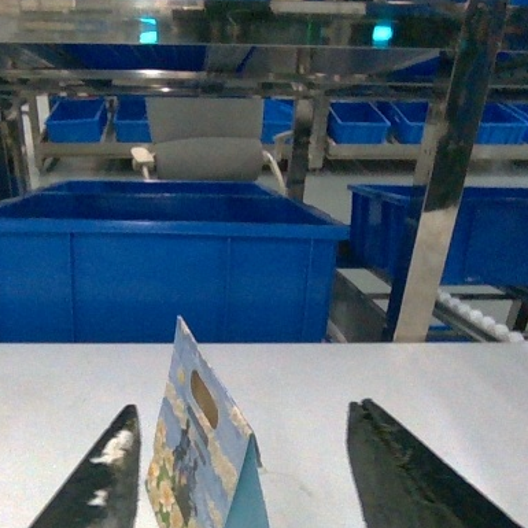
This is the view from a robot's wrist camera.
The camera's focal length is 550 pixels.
the thin flower-printed paper gift bag vertical offset from gripper line, tool frame (centimetres; use signs: + is up):
-20
forward reach from fingertips to the thin flower-printed paper gift bag (centimetres):
16
